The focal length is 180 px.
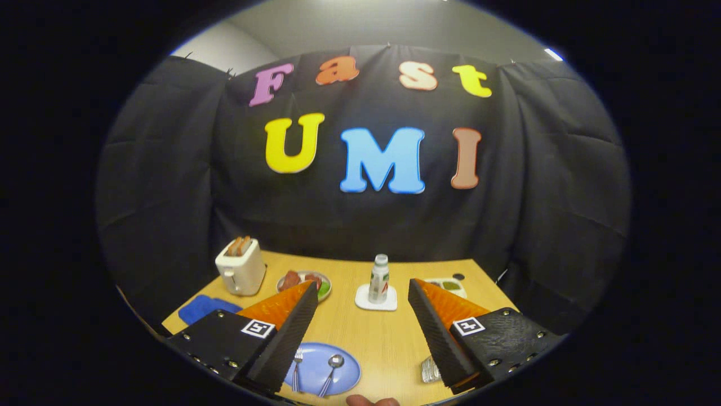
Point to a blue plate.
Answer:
(318, 372)

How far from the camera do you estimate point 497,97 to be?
1.792ft

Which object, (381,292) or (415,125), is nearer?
(381,292)

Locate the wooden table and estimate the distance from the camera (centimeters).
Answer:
[388, 338], 37.8 centimeters

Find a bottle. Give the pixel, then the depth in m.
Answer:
[379,279], 0.516 m

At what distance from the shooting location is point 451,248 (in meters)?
0.79

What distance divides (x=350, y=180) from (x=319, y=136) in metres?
0.26

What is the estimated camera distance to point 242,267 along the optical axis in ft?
1.55

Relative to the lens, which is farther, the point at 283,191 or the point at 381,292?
the point at 283,191

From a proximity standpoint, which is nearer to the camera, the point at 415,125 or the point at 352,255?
the point at 415,125

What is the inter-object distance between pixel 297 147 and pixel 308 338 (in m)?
0.82

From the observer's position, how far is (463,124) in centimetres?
62.9

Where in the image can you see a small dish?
[448,286]

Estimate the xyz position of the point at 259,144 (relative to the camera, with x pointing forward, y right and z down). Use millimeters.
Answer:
(744, -520, -373)

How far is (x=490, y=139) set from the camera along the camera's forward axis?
2.045 ft

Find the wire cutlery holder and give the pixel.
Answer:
(430, 370)

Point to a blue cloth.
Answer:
(203, 307)

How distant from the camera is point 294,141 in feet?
2.39

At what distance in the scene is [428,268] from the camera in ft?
2.44

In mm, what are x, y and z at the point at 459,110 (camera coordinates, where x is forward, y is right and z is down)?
(611, 406, -494)

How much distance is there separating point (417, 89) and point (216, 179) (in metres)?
1.20

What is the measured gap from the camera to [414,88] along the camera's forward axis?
60.9cm

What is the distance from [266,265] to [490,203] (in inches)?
42.63
